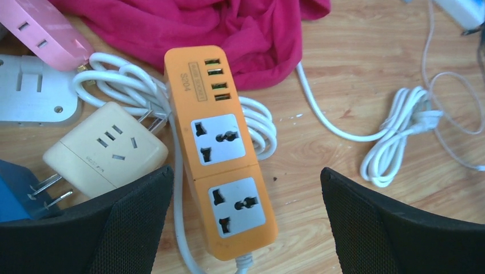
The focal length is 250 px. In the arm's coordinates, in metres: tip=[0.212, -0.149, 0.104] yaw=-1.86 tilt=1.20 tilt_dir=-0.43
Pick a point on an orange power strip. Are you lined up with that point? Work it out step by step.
Orange power strip: pixel (220, 148)
Going straight down, the gripper lands at: (233, 175)
Error right in the picture: about -0.010 m
Error up in the picture: about 0.018 m
Picture right, in the arm's axes = (cos(yaw), sin(yaw)) = (cos(-1.86), sin(-1.86)) = (-0.285, -0.958)
Picture up, in the arm's axes = (-sin(yaw), cos(yaw)) = (0.958, -0.285)
Move = error right * picture right + error up * picture up = -0.010 * (-0.285, -0.958) + 0.018 * (0.958, -0.285) = (0.020, 0.004) m
New position = tip + move = (0.212, -0.149) + (0.020, 0.004) = (0.232, -0.145) m
Length of the move = sqrt(0.020^2 + 0.004^2) = 0.02040 m
Lined up (within 0.02 m)? 0.02040 >= 0.02, so no
